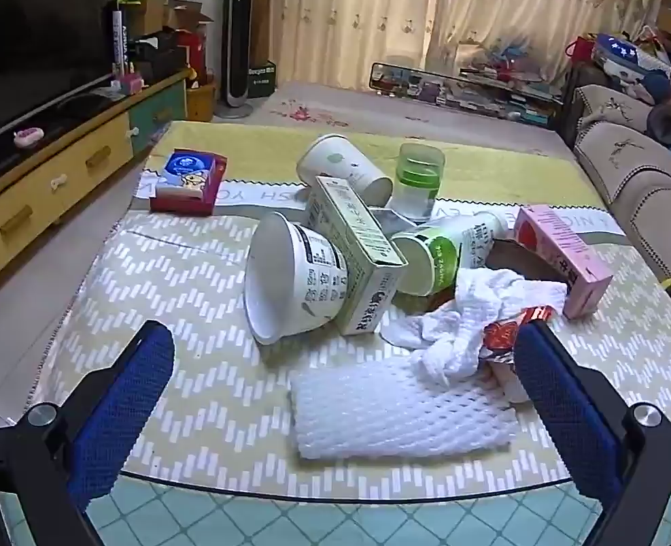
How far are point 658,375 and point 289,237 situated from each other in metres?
0.361

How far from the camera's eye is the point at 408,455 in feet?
0.812

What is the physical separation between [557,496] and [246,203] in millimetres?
404

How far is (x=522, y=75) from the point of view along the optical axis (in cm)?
240.8

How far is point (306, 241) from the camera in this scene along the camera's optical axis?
11.27 inches

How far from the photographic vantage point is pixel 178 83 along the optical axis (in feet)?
6.381

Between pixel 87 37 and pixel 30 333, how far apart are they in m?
1.353

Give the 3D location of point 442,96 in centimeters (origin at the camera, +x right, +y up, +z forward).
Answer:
(68.2, 110.2, 242.1)

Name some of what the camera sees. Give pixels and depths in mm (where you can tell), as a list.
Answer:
- white foam net [397,409]
- green-white carton [356,254]: 299 mm
- cloth-covered table [179,280]: 353 mm
- red wrapper [512,328]
- red-blue box [189,182]: 418 mm
- tipped white bowl [288,280]: 275 mm

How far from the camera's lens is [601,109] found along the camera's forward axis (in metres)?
1.779

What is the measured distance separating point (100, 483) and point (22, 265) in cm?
165.3

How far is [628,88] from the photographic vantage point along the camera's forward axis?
176.7 centimetres

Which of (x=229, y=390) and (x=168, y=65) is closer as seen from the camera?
(x=229, y=390)

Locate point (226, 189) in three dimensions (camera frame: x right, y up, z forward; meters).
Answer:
(-0.127, 0.094, 0.466)

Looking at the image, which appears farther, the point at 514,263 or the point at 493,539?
the point at 514,263

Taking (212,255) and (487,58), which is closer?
(212,255)

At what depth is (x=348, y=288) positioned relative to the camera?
0.310 m

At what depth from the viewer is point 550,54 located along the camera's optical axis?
237.4 cm
